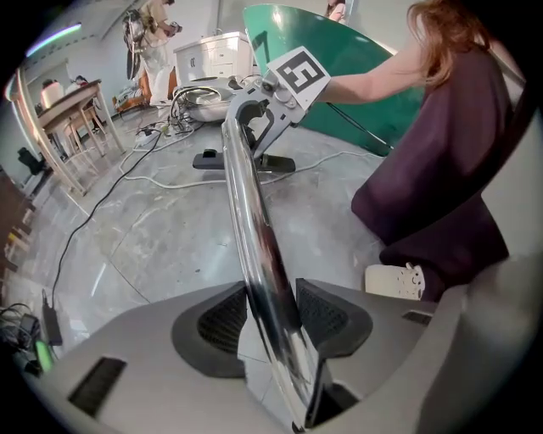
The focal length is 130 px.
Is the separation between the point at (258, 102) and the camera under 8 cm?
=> No
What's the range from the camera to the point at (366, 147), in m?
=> 0.647 m
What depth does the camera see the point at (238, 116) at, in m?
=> 0.187 m
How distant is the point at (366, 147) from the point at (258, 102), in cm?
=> 83.0 cm
